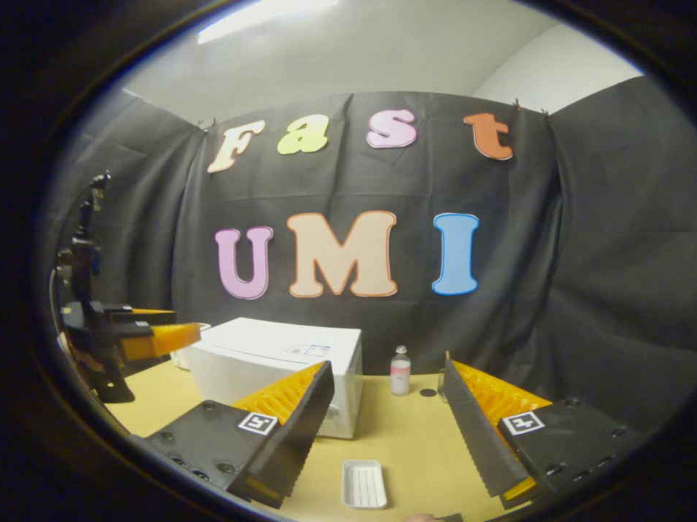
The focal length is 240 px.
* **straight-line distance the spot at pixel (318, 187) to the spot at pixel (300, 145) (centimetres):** 25.8
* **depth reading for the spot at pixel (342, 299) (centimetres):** 78.6
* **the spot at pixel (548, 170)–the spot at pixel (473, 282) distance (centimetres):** 64.4
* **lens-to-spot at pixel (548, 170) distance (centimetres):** 61.1
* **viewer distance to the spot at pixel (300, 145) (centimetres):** 84.9
